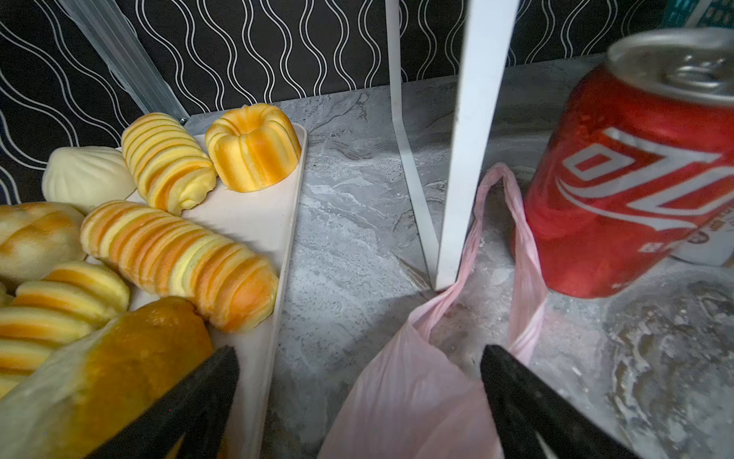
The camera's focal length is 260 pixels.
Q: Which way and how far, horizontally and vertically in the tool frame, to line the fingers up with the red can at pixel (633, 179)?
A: 10.2 centimeters to the right and 5.6 centimeters up
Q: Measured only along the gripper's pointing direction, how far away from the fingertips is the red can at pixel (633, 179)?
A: 2.7 centimeters
